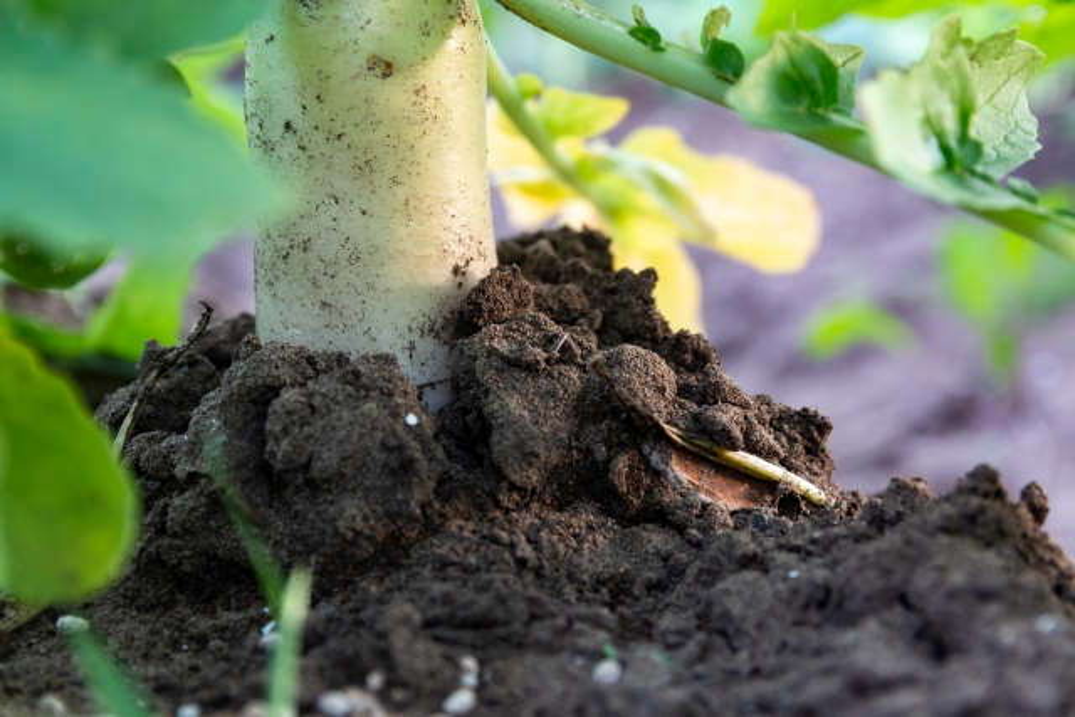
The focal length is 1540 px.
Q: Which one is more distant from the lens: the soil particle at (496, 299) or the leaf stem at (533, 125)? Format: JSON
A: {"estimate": "leaf stem"}
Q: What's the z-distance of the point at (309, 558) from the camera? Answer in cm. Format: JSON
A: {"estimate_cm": 33.7}
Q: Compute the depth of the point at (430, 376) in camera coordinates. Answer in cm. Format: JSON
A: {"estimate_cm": 37.6}
